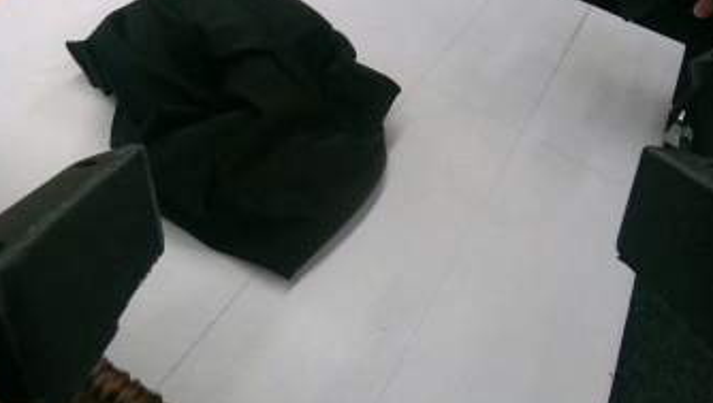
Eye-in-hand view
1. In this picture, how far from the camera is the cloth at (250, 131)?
258 millimeters
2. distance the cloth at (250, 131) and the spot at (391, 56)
187 millimeters
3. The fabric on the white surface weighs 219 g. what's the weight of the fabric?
219 g
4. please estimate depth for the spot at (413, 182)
320 millimeters
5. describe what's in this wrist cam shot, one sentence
A crumpled black cloth lies on a white surface with thin seam lines, with two dark gripper jaws at the left and right edges.
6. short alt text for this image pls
Black cloth bunched up on a white surface between dark gripper jaws.
